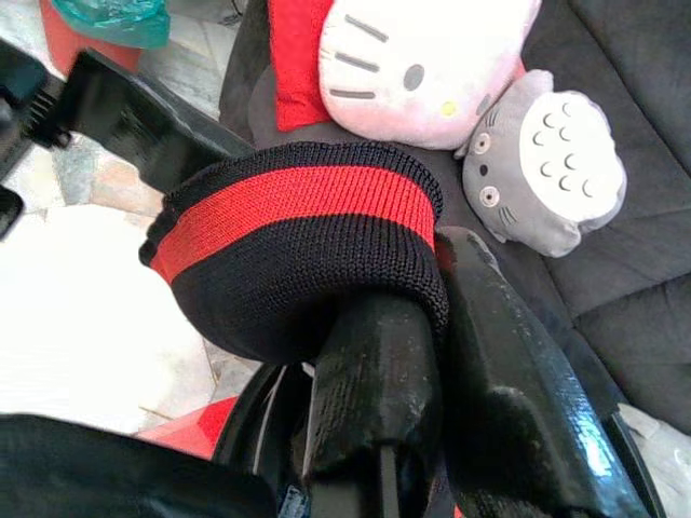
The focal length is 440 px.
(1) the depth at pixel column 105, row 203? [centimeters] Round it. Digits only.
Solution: 100
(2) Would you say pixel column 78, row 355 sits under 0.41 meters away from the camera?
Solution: Nope
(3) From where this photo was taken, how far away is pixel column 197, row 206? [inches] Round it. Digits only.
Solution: 4
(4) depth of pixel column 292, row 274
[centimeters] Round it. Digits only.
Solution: 7
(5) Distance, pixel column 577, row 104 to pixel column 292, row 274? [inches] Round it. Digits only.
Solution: 35
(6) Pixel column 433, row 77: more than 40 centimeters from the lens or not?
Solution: Yep
